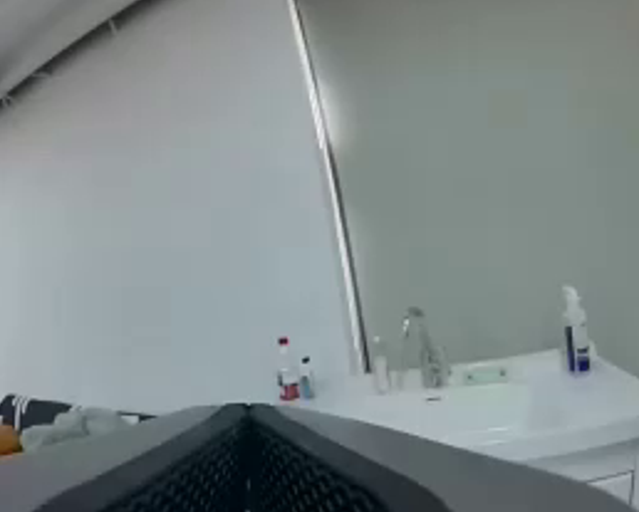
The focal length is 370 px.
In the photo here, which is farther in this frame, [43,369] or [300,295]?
[43,369]

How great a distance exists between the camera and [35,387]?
174.7 cm

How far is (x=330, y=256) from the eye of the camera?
51.54 inches

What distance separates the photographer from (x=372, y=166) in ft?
4.687

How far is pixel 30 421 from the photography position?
64.37 inches

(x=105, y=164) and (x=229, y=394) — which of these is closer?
(x=229, y=394)

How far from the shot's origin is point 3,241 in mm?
1863

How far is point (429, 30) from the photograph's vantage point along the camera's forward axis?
1.352m

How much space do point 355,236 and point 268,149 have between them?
470 mm

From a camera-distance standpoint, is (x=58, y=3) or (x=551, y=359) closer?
(x=551, y=359)

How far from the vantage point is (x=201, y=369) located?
1.441 metres

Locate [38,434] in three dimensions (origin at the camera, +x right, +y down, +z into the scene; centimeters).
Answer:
(-113.9, 79.4, 124.4)

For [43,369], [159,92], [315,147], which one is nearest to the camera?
[315,147]

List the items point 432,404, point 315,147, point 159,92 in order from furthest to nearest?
point 159,92, point 315,147, point 432,404

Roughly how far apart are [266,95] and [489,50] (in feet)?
2.935

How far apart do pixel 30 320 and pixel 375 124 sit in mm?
2102

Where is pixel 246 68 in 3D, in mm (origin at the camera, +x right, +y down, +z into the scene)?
(-285, -778, 1403)

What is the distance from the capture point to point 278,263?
1.358 metres

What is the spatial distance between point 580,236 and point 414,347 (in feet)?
2.332

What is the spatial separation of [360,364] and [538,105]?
1.159 m

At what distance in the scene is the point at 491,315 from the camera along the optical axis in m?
1.321

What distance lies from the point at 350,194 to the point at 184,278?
0.752 m

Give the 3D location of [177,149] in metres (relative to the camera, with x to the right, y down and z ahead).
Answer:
(-0.609, -0.458, 1.489)
